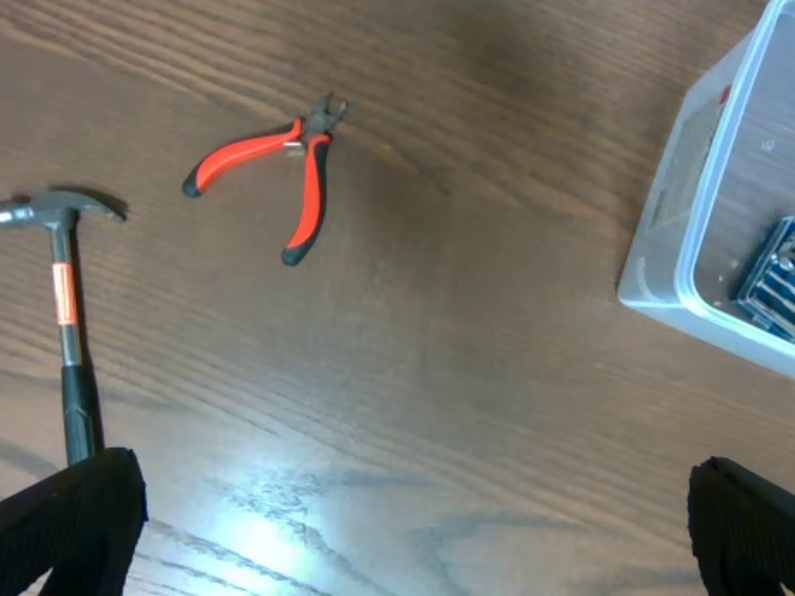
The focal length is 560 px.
Prompt: The arm nudges the pliers at x=308, y=132 directly toward the hammer at x=52, y=209. In which image direction does the pliers at x=308, y=132 move, right or left?
Response: left

Prompt: In an unmirrored copy of the camera image, which side of the hammer at x=52, y=209 would the pliers at x=308, y=132 appear on: right or left?
Response: right

